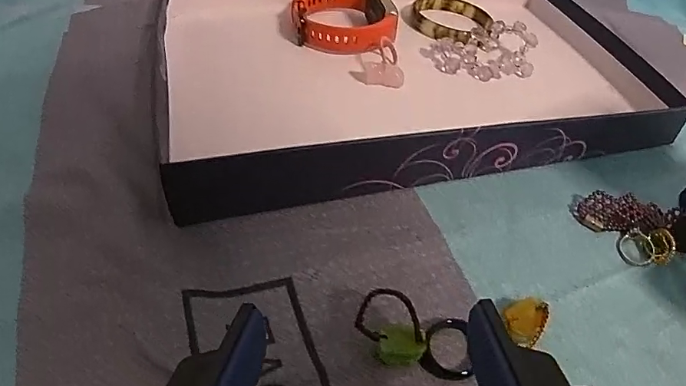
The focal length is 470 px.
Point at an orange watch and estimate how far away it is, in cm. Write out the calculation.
Position in the image: (320, 35)
Opposite edges: (291, 19), (397, 20)
Size in the image = √((397 − 291)² + (20 − 19)²) = 106 px
Actual size ≈ 6.1 cm
Depth = focal length × actual size / size in the image = 470 × 6.1 / 106 = 27.0 cm
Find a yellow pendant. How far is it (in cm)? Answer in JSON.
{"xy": [524, 319], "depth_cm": 15.3}
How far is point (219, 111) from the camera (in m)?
0.218
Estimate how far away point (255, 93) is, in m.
0.232
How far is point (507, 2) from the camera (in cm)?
36.1
